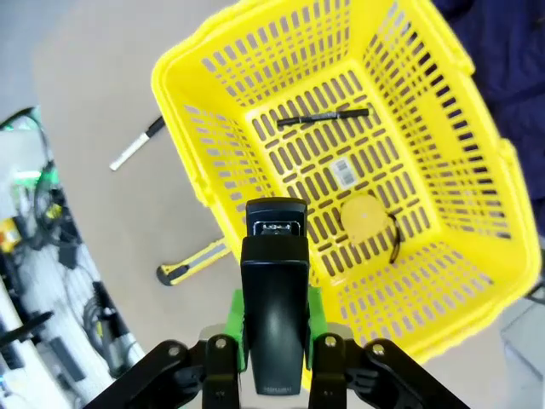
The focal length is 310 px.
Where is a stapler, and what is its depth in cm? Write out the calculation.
Location: (275, 273)
Edges: (244, 297), (308, 296)
Apparent size = √((308 − 244)² + (297 − 296)²) = 64 px
Physical size ≈ 2.5 cm
Distance from the camera = focal length × physical size / apparent size = 310 × 2.5 / 64 = 12.1 cm
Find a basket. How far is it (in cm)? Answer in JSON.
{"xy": [224, 158], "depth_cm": 30.1}
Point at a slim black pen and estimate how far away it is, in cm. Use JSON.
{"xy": [324, 118], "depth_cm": 39.6}
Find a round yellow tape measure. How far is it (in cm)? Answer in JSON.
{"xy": [364, 218], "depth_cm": 39.1}
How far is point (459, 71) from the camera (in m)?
0.21
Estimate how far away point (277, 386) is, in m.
0.14
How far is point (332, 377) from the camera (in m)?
0.08
